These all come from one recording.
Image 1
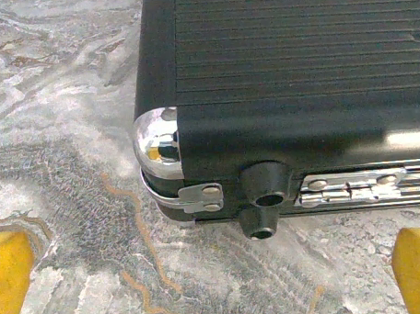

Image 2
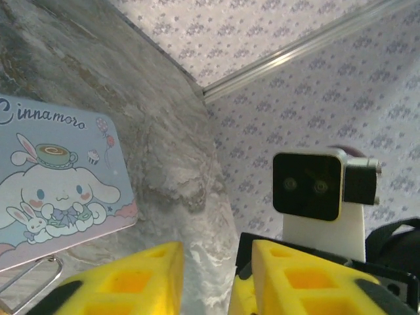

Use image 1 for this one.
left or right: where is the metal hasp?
right
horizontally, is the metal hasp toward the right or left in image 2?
left
